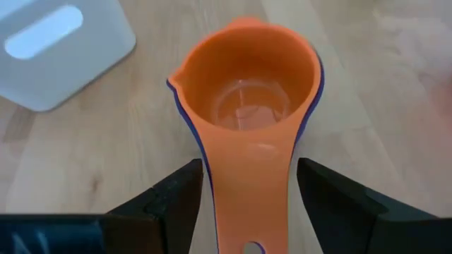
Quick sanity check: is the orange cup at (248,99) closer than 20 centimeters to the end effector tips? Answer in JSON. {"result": true}
